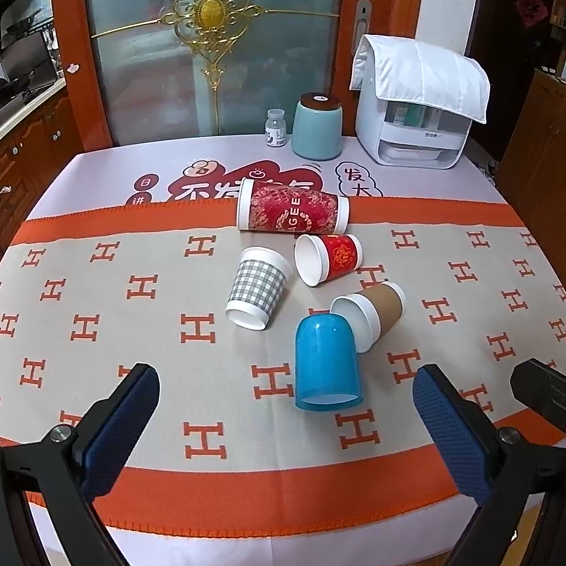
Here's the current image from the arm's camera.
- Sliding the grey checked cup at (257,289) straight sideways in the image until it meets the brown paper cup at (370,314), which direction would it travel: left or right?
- Right
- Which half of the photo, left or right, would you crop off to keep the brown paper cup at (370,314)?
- Left
